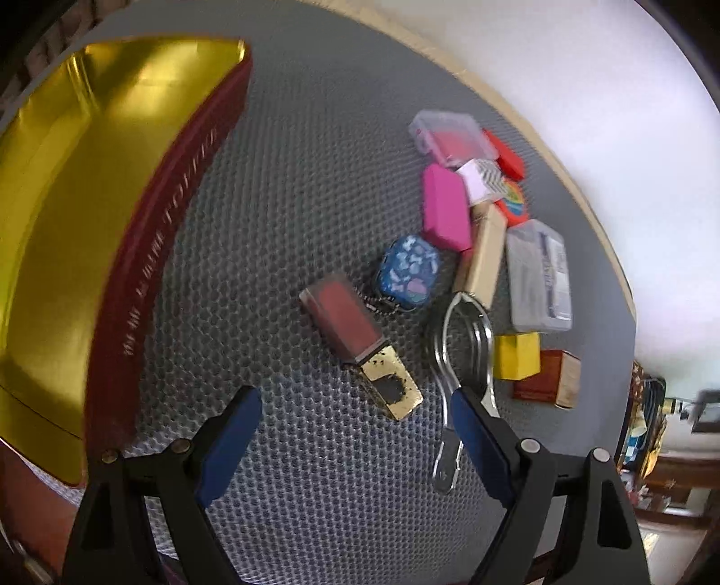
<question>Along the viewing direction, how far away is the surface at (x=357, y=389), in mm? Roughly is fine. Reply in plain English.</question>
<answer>From the lens, the surface at (x=357, y=389) is about 156 millimeters away.</answer>
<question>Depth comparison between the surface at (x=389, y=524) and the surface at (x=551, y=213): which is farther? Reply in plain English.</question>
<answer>Of the surface at (x=389, y=524) and the surface at (x=551, y=213), the one farther from the camera is the surface at (x=551, y=213).</answer>
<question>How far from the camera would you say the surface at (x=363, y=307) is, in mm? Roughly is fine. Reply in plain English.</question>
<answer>The distance between the lens and the surface at (x=363, y=307) is 144 millimeters.</answer>
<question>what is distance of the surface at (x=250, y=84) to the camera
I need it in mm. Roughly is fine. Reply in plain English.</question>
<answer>The distance between the lens and the surface at (x=250, y=84) is 148 millimeters.</answer>
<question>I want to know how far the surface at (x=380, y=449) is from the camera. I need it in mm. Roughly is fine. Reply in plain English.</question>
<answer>Seen from the camera, the surface at (x=380, y=449) lies at a depth of 157 millimeters.</answer>
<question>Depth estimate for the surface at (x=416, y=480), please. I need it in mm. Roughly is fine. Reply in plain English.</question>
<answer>In this image, the depth of the surface at (x=416, y=480) is roughly 165 millimeters.</answer>
